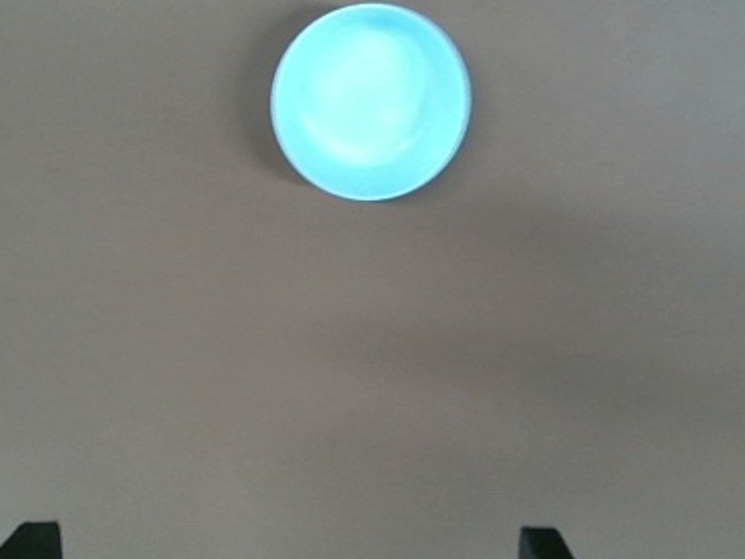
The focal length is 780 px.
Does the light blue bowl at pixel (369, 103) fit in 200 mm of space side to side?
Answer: yes
